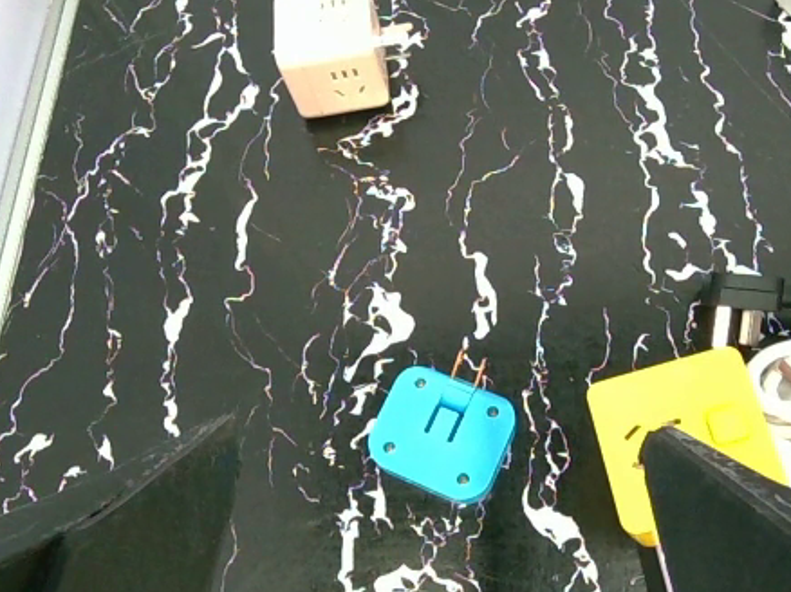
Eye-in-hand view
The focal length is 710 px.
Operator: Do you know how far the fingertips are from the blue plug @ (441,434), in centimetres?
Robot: 19.7
